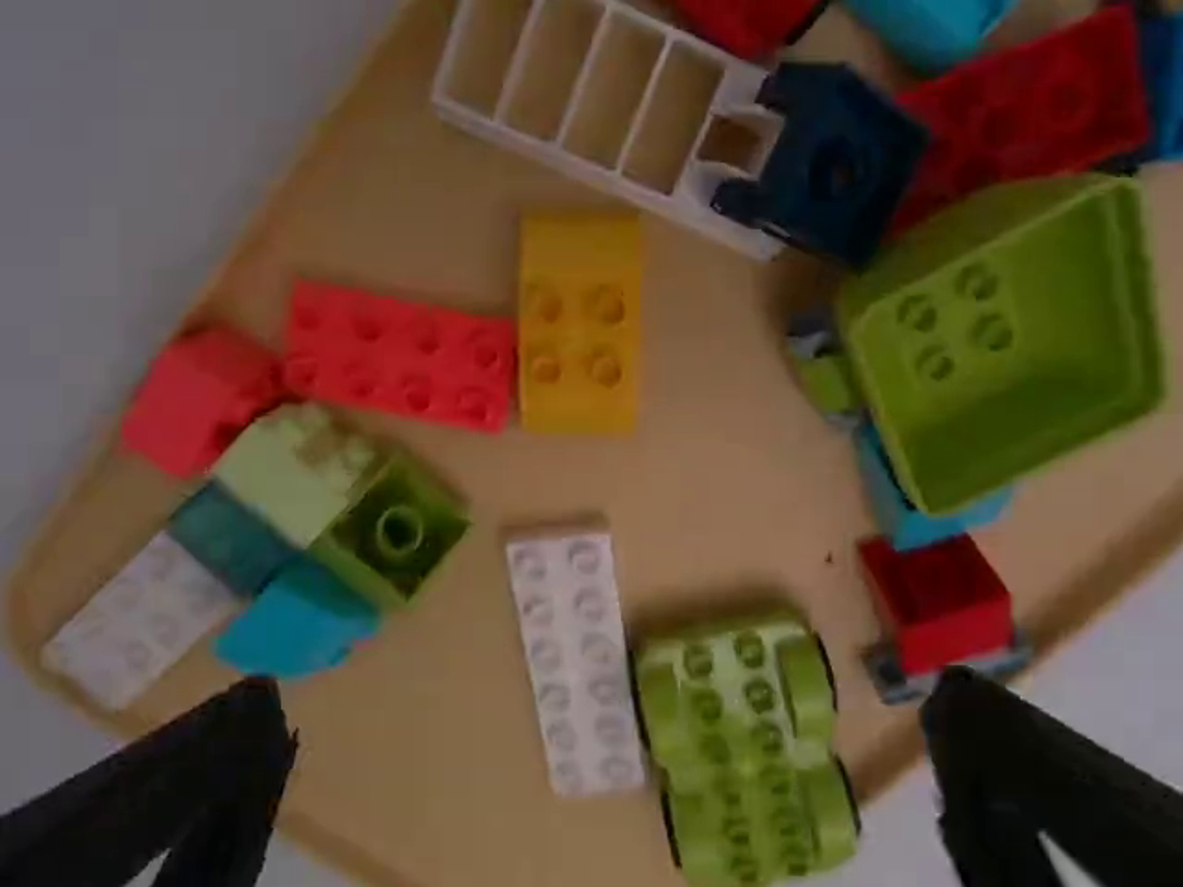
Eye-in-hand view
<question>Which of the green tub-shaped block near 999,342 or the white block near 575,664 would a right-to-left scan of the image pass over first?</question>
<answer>the green tub-shaped block</answer>
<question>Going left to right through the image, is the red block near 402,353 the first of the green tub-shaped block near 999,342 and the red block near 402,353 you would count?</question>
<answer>yes</answer>
